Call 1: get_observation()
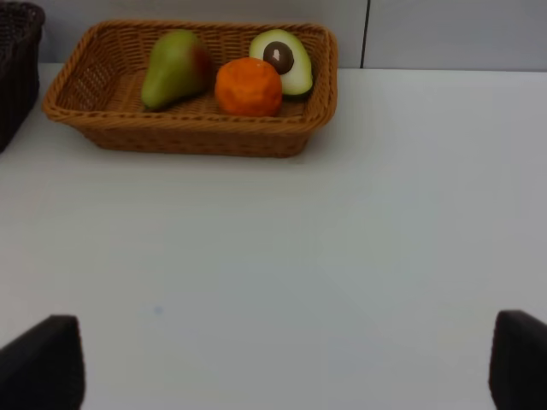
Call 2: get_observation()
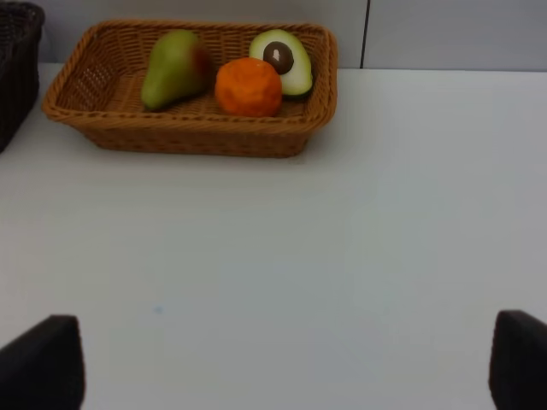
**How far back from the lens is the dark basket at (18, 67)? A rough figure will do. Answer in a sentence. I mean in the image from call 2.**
From where the picture was taken, the dark basket at (18, 67) is about 55 centimetres away.

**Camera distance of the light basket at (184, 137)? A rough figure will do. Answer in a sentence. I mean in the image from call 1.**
Looking through the camera, the light basket at (184, 137) is about 53 centimetres away.

